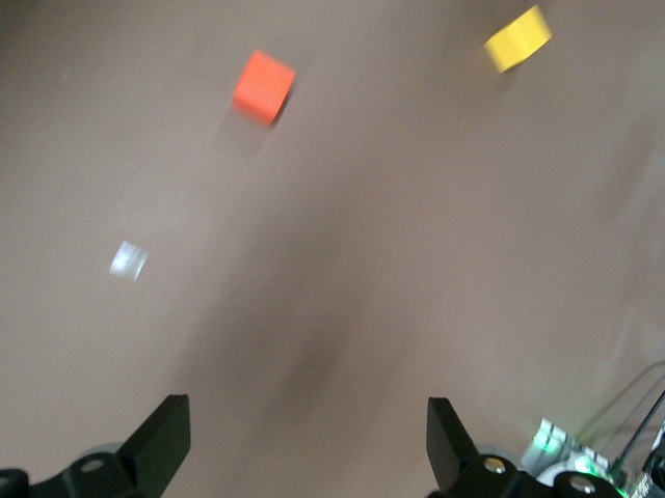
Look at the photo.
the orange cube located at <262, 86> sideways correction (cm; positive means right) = -7
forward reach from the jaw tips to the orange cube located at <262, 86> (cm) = 29
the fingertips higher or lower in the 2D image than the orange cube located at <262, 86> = lower
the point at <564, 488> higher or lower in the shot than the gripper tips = lower
